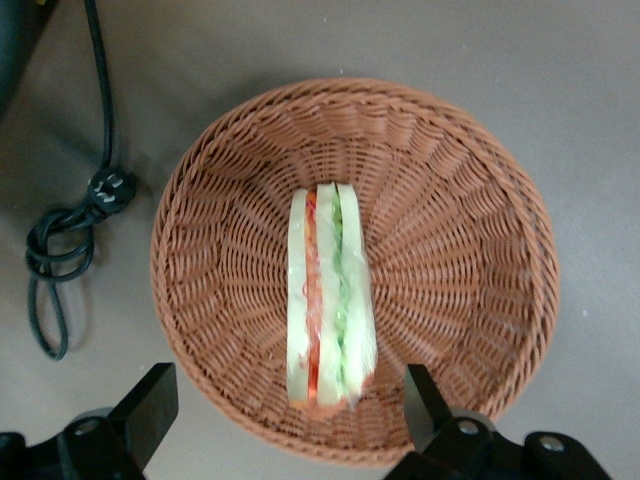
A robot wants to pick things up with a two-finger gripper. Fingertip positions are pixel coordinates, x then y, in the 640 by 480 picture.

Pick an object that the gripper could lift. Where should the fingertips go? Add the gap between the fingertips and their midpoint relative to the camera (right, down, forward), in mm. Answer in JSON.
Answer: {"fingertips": [[266, 363], [401, 333]], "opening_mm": 89, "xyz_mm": [5, 64, 239]}

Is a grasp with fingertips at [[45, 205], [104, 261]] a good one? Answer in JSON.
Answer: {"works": true}

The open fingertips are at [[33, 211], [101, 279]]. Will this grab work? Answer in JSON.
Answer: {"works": true}

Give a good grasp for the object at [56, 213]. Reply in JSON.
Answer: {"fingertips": [[59, 191], [107, 236]]}

